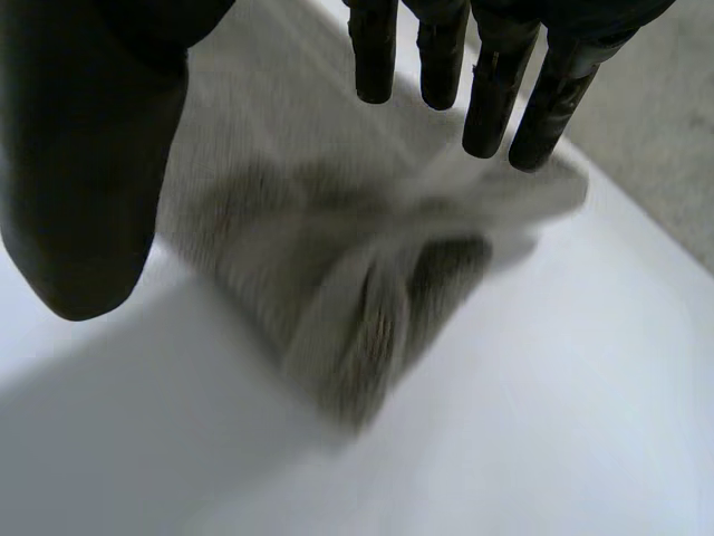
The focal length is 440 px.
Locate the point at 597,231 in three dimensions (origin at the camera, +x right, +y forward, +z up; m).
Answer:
(0.254, 0.454, 0.034)

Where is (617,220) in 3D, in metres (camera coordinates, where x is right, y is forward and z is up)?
(0.301, 0.497, 0.050)

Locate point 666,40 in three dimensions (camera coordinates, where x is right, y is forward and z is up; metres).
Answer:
(0.351, 0.487, 0.250)

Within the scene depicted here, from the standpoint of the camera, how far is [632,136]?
0.54 meters

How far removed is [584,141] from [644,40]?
12.3 cm

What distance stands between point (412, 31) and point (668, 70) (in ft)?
0.97

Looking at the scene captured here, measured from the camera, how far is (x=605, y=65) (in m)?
0.53

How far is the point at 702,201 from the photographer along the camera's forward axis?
0.53 m

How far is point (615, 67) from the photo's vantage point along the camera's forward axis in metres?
0.52

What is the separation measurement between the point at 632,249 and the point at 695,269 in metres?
0.14

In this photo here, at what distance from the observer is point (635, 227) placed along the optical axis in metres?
0.51

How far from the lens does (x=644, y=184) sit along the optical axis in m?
0.55

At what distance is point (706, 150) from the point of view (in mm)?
505

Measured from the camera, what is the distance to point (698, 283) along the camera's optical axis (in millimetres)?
516

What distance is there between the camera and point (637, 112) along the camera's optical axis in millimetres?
527
